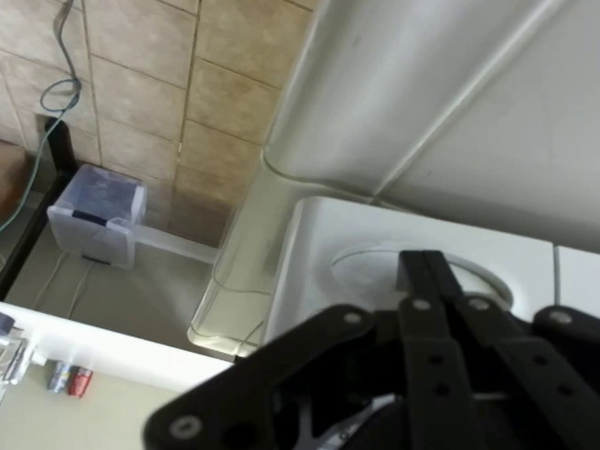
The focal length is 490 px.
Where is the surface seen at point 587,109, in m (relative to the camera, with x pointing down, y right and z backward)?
(-0.036, 0.089, -0.148)

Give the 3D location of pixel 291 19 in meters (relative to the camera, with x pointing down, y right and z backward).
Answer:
(-0.532, -0.021, -1.288)

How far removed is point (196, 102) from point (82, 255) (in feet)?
3.90

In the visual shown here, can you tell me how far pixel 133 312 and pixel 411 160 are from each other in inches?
95.65

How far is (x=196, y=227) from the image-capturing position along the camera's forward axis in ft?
8.20

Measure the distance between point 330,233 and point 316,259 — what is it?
12 millimetres

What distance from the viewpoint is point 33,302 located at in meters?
2.35

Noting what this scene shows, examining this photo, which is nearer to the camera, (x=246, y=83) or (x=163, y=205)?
(x=246, y=83)

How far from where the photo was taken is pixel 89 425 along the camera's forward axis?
89.87 inches

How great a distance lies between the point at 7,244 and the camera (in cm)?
232.4

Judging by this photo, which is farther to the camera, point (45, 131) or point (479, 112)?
point (45, 131)

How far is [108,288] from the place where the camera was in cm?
243.7

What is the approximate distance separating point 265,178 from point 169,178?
6.566ft

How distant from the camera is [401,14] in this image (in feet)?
0.41

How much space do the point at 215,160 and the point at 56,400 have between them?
4.390 ft

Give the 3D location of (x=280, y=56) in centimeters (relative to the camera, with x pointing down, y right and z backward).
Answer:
(-47.7, -5.4, -140.7)

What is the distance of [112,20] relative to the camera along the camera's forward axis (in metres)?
1.43

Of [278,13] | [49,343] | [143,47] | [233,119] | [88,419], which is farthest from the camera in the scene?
[88,419]

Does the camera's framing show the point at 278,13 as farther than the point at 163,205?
No

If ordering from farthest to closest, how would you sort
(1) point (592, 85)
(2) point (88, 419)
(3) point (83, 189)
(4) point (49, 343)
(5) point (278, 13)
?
1. (2) point (88, 419)
2. (3) point (83, 189)
3. (4) point (49, 343)
4. (5) point (278, 13)
5. (1) point (592, 85)

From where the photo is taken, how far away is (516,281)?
17.5 centimetres

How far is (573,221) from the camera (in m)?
0.20

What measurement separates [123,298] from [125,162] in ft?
2.33
